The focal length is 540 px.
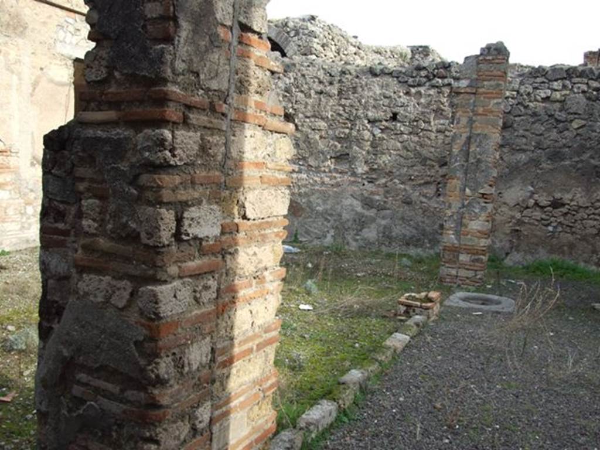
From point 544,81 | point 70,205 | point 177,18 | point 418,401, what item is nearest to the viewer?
point 177,18

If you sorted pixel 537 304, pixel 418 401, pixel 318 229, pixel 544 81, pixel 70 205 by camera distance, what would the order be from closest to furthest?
1. pixel 70 205
2. pixel 418 401
3. pixel 537 304
4. pixel 544 81
5. pixel 318 229

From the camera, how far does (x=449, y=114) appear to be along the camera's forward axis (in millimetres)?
9461

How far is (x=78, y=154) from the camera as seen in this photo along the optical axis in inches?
89.0

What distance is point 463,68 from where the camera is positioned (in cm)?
767

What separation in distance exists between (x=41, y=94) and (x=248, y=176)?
7612 millimetres

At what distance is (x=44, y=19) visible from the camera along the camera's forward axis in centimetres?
859

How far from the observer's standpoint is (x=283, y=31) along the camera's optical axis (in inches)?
474

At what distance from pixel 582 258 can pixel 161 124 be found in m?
8.52

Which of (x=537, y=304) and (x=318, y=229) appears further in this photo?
(x=318, y=229)

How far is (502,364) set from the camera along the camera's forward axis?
15.9 feet

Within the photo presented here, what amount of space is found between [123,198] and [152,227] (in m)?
0.18

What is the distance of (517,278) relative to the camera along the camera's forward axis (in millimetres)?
8266

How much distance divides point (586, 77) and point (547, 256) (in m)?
2.95

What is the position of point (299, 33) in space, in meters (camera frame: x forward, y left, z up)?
(11.81, 0.01, 4.19)

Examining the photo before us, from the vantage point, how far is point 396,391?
4176 mm

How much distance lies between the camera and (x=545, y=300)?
23.1ft

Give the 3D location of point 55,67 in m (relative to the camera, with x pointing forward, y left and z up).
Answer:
(8.91, 4.02, 2.60)

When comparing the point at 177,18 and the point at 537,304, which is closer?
the point at 177,18

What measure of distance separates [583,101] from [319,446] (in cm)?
765

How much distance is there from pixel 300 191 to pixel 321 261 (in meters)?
2.19

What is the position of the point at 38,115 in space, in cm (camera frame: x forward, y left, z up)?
(876, 424, 178)
